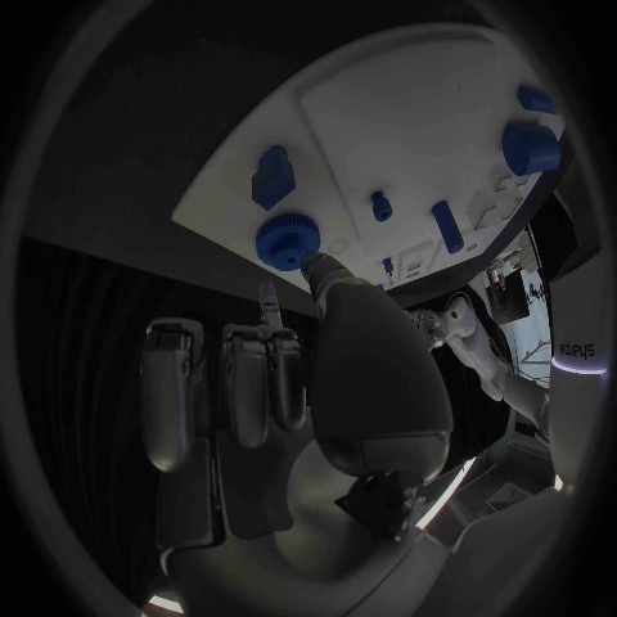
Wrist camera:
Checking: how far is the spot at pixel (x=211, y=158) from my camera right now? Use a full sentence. The z-distance from the camera to the spot at pixel (x=211, y=158) is 8.1cm.
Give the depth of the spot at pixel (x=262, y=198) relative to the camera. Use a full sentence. The distance between the lens and the spot at pixel (x=262, y=198) is 8.2cm.
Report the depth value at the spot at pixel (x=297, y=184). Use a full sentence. The camera's distance to the spot at pixel (x=297, y=184) comes out to 11.0cm.
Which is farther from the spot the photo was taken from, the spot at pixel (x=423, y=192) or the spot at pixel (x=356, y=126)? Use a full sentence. From the camera's viewpoint, the farther of the spot at pixel (x=423, y=192) and the spot at pixel (x=356, y=126) is the spot at pixel (x=423, y=192).
